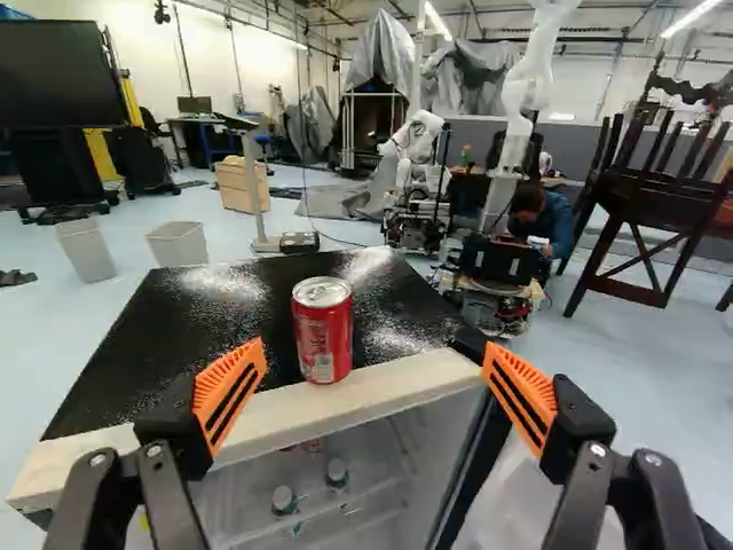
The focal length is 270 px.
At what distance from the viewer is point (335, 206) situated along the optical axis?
356.8 cm

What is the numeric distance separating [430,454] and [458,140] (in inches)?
134.92

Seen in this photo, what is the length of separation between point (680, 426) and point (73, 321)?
311.2 centimetres

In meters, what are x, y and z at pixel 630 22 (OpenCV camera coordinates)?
(4.933, -5.175, 5.050)

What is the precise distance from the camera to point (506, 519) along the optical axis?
31.6 centimetres

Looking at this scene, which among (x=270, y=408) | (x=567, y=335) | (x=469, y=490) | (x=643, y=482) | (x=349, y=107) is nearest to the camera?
(x=643, y=482)

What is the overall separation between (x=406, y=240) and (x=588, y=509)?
2449 mm

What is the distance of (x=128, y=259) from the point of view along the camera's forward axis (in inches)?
87.43

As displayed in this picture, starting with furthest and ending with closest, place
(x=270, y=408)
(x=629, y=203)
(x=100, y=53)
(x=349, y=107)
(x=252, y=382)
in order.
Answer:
1. (x=349, y=107)
2. (x=100, y=53)
3. (x=629, y=203)
4. (x=270, y=408)
5. (x=252, y=382)

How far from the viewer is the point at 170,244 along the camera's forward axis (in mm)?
1746

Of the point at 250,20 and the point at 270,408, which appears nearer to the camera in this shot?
the point at 270,408

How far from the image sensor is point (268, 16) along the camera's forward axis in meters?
5.848

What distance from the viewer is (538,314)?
72.82 inches

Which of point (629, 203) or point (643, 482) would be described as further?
point (629, 203)

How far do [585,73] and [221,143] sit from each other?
7838mm

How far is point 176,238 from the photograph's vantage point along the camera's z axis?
1751 millimetres

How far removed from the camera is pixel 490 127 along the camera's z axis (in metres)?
3.012

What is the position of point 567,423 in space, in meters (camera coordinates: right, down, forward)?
(0.077, 0.056, 0.111)

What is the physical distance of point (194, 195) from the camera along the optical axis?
4079 mm

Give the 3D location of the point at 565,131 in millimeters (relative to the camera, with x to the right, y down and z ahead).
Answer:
(1893, -1576, 2746)

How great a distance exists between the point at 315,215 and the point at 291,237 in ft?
2.985

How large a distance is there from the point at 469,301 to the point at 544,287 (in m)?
1.029

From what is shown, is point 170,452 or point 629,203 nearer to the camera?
point 170,452
